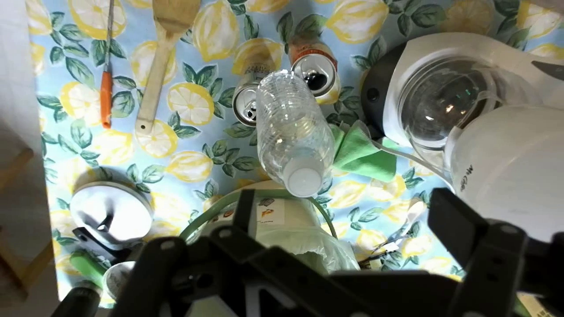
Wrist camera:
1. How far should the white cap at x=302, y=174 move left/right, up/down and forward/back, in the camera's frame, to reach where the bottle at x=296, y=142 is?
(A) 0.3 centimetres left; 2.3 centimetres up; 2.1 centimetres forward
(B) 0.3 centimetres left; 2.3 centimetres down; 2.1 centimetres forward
A
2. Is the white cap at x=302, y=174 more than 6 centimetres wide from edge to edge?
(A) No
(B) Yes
A
